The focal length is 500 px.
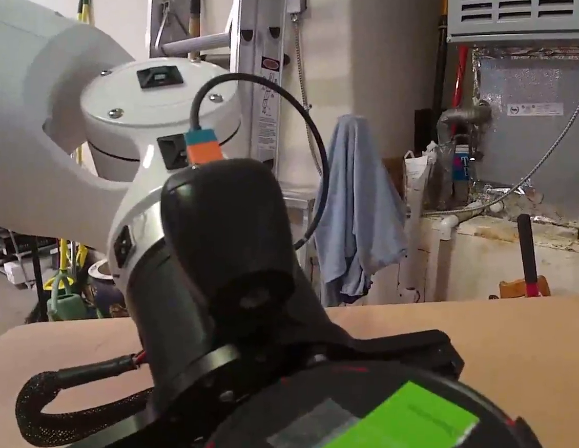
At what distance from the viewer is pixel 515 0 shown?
1.120m

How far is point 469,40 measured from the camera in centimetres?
122.1

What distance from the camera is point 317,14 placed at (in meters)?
1.476

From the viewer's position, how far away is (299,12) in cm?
148.9

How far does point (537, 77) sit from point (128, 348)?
1279 mm

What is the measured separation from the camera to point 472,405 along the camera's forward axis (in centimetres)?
10.4

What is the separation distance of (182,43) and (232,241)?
135.3cm

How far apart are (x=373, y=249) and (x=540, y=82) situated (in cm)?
62.2

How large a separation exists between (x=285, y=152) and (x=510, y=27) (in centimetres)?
73.1

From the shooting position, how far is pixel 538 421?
221 millimetres

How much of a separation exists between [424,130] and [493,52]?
0.385m

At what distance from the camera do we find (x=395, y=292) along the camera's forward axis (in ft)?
4.586

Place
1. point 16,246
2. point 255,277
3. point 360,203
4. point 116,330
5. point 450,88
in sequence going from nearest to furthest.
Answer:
point 255,277, point 116,330, point 360,203, point 450,88, point 16,246

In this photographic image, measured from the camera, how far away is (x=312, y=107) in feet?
5.074

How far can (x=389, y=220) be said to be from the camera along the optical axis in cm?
119.4

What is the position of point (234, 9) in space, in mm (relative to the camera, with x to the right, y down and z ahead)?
(-126, -485, 1192)

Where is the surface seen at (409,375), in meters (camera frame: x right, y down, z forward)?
(0.028, 0.035, 0.113)

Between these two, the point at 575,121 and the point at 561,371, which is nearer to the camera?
the point at 561,371

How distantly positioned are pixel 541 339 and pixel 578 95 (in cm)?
112.5

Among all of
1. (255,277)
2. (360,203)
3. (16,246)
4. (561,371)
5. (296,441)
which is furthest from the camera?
(16,246)

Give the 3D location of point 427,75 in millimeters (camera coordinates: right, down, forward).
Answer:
(442, -500, 1663)

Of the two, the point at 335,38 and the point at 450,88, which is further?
the point at 450,88

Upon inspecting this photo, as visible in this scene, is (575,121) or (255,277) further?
(575,121)
